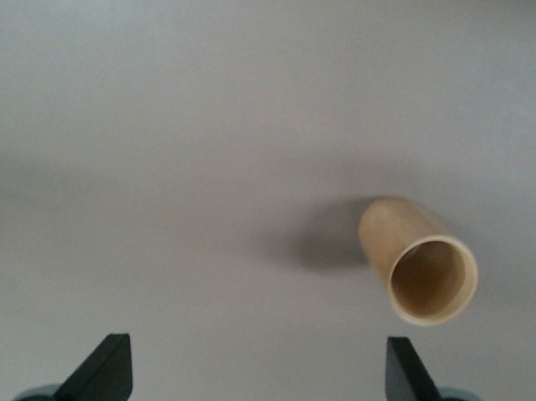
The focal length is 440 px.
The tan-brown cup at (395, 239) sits 386 millimeters from the camera.
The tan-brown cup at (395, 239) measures 72 millimeters across.
